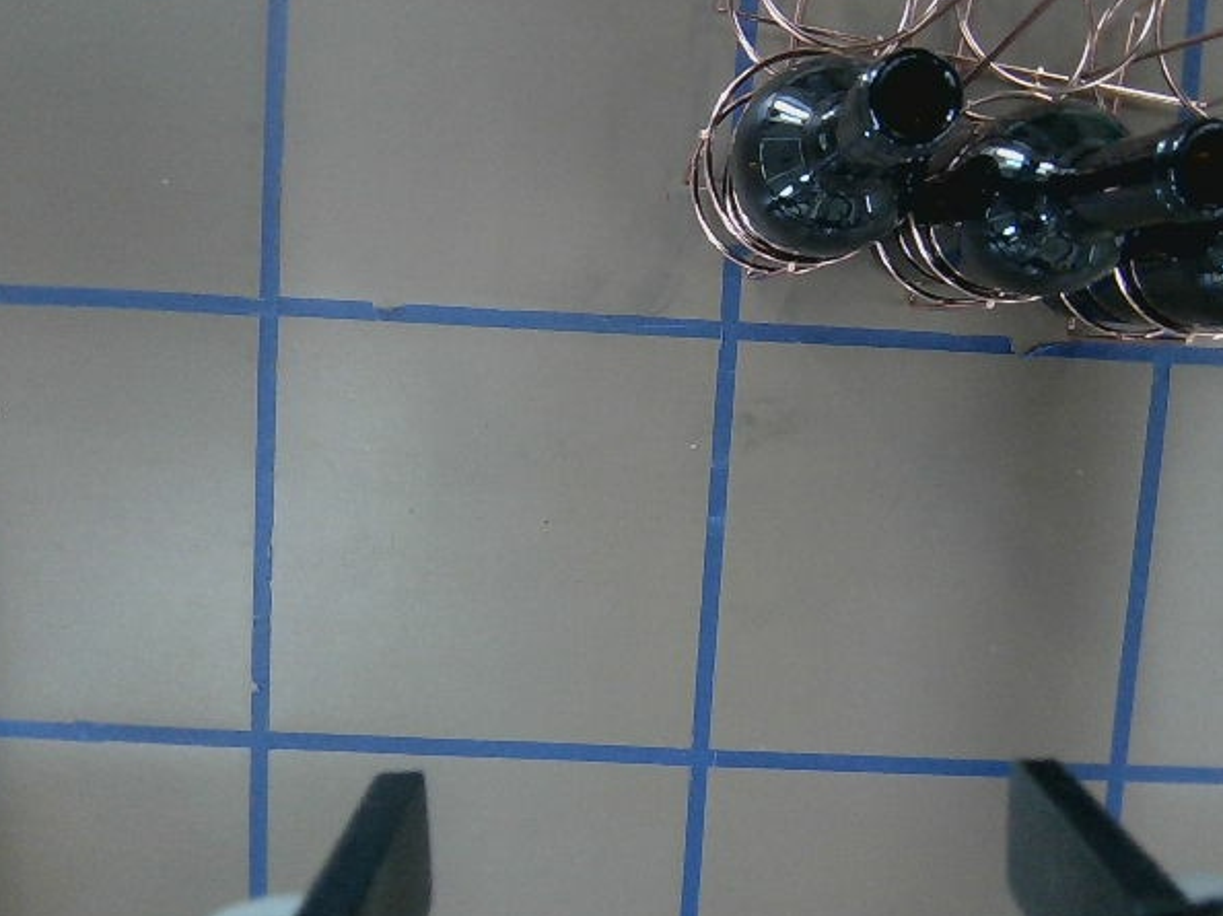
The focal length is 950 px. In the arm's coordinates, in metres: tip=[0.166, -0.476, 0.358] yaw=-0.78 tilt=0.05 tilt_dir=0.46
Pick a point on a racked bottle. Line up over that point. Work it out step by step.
Racked bottle: at (812, 198)
Spot straight below the gripper: (656, 509)
Offset right in the image ≈ 0.052 m
Offset up in the image ≈ 0.132 m
Image right, in the arm's axes = (cos(yaw), sin(yaw)) = (cos(-0.78), sin(-0.78)) = (0.711, -0.703)
Image up, in the arm's axes = (-sin(yaw), cos(yaw)) = (0.703, 0.711)
Move = offset right × image right + offset up × image up = 0.052 × (0.711, -0.703) + 0.132 × (0.703, 0.711) = (0.130, 0.057) m
Goal = tip + move = (0.166, -0.476) + (0.130, 0.057) = (0.296, -0.419) m
Distance to move = √(0.130² + 0.057²) = 0.142 m
Already lined up (within 0.02 m)? 0.142 ≥ 0.02, so no
